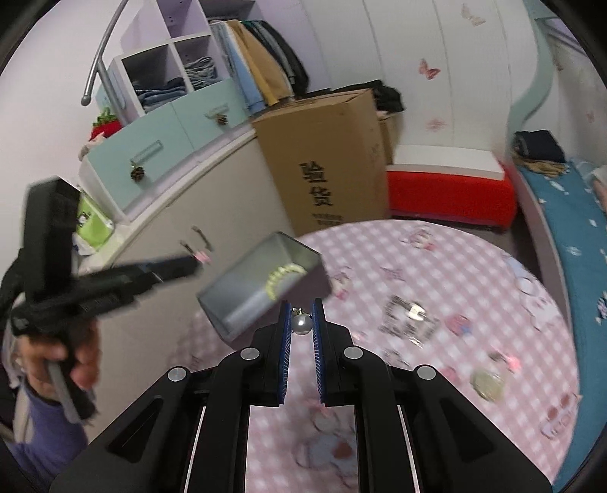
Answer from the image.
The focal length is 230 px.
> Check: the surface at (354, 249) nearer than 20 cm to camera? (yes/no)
no
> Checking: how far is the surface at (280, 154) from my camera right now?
approximately 92.2 cm
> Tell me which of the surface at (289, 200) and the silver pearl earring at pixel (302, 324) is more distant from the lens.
the surface at (289, 200)
